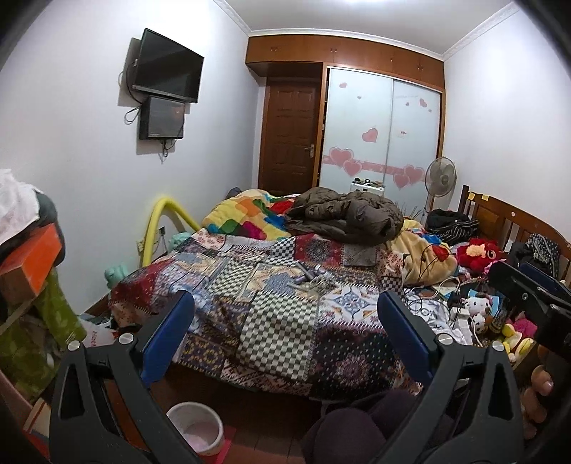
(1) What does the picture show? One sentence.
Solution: It shows a cluttered bedroom seen from above a gripper's dark jaws, with a large covered bed in the middle.
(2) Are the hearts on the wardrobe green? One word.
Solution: Pink
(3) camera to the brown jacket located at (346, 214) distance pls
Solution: Around 93.3cm.
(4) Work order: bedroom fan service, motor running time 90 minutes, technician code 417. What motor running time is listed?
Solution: 90 minutes
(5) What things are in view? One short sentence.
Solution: A bed with a patchwork cover, folded bedding, two wall screens, a fan, a wardrobe, a door, soft toys and a white tub are in view.
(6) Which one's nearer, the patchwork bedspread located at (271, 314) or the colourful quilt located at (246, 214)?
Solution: The patchwork bedspread is nearer.
